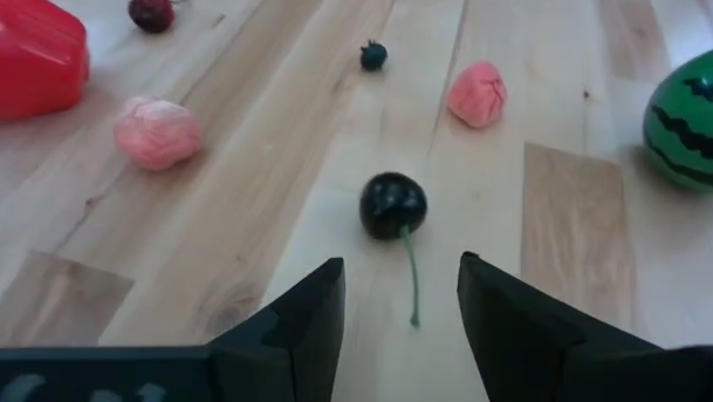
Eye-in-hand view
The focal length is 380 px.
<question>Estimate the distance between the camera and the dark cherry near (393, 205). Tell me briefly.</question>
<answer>Somewhere near 13.5 cm.</answer>
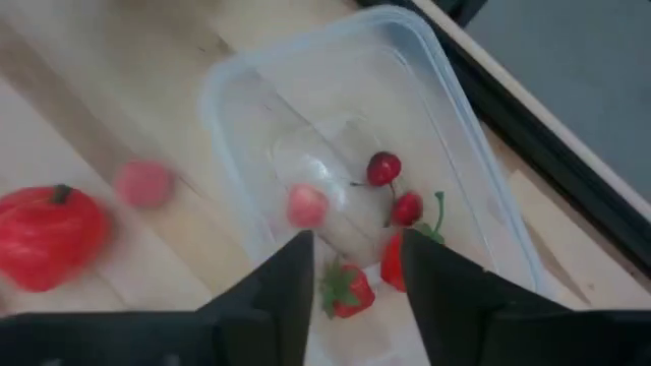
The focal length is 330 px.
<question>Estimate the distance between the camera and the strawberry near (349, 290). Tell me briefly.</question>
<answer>Somewhere near 20.5 cm.</answer>
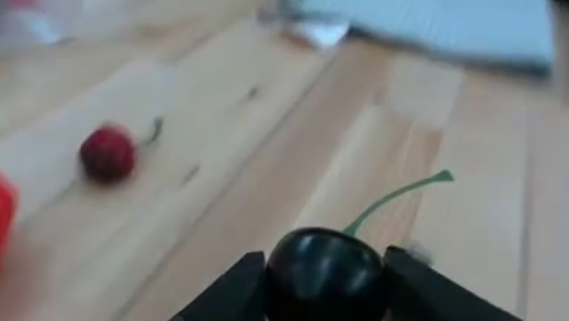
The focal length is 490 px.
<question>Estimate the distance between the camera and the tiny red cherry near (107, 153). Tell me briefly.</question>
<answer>Somewhere near 19.3 cm.</answer>
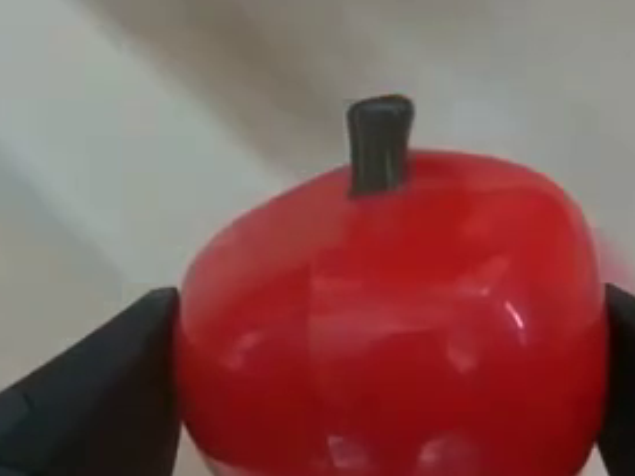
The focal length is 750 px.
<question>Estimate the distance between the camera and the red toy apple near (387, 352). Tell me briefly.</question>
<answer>Somewhere near 7.9 cm.</answer>
